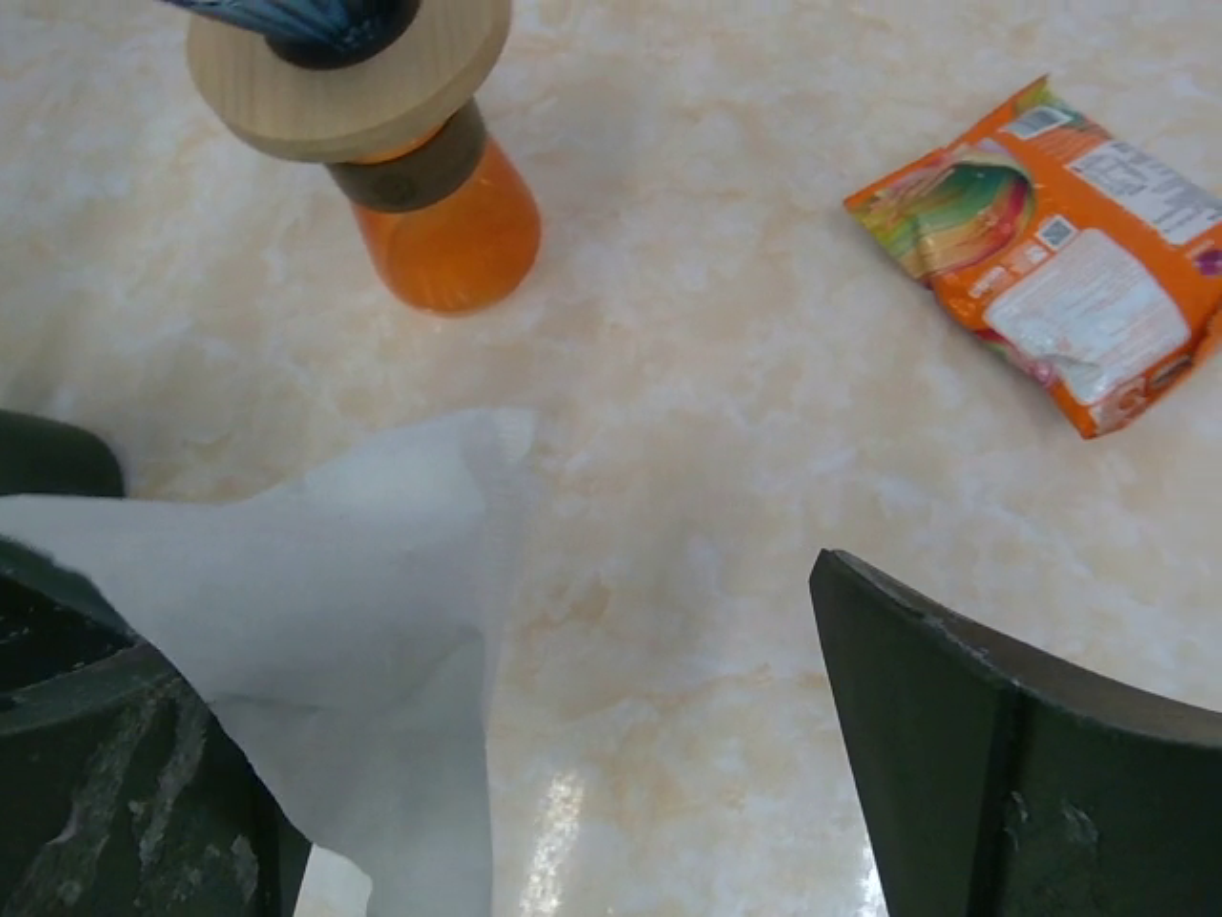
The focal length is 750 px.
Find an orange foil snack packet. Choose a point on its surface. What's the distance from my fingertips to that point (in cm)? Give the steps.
Where the fingertips would meet: pixel (592, 566), depth: about 14.9 cm
Orange foil snack packet: pixel (1054, 237), depth: about 32.0 cm
Forward = object depth - fingertip depth = 32.0 - 14.9 = 17.1 cm
Right of the fingertips: about 19.6 cm
Down from the fingertips: about -11.8 cm
Distance = sqrt(forward^2 + right^2 + down^2) = sqrt(17.1^2 + 19.6^2 + (-11.8)^2) = 28.6 cm
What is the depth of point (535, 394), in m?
0.364
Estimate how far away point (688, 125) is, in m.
0.403
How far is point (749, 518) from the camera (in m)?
0.332
